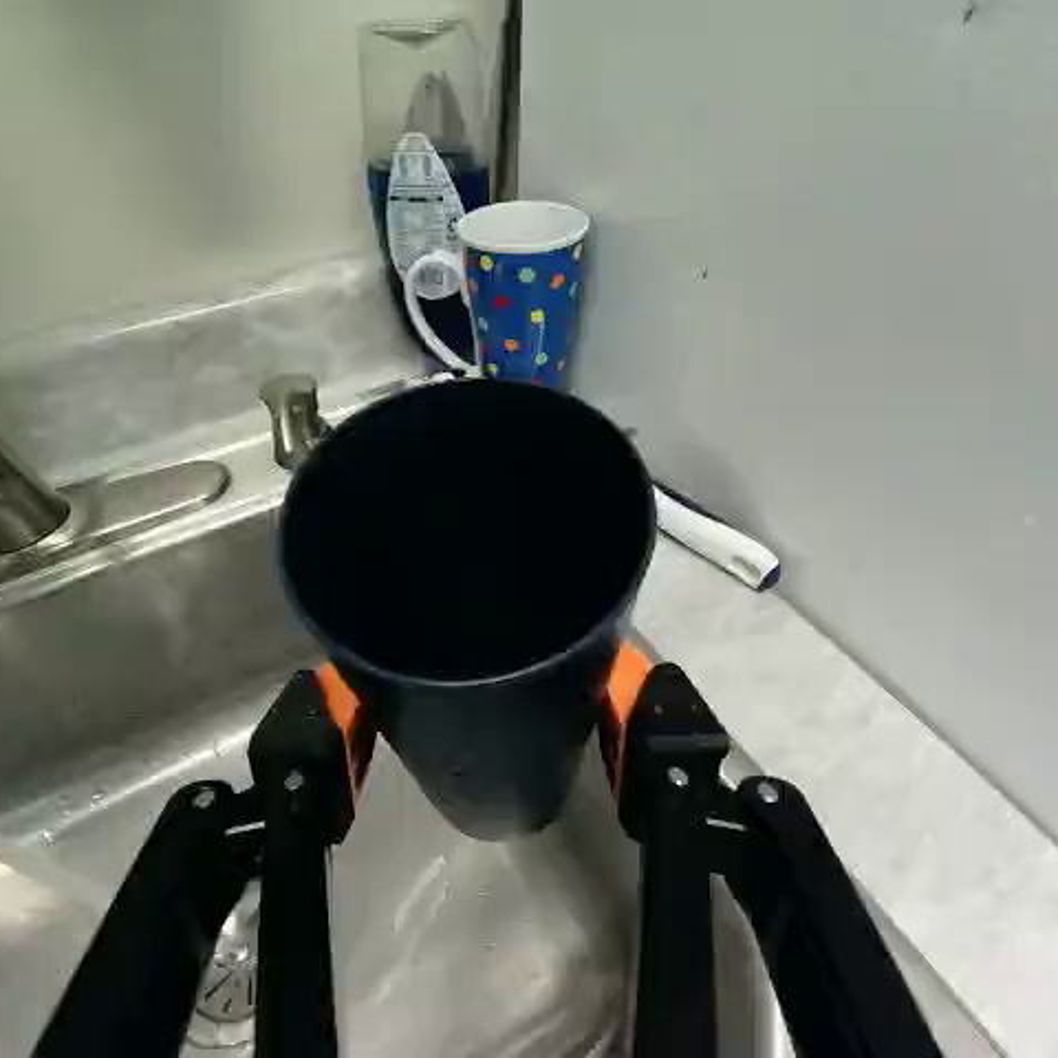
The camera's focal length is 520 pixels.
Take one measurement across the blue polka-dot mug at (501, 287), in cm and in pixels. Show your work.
True size ~ 12.1 cm
Endpoints: (406, 275), (579, 298)
Size in the image = sqrt((579 - 406)**2 + (298 - 275)**2) = 175 px
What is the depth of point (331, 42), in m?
0.345
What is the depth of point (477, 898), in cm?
39.5
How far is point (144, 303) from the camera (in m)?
0.393
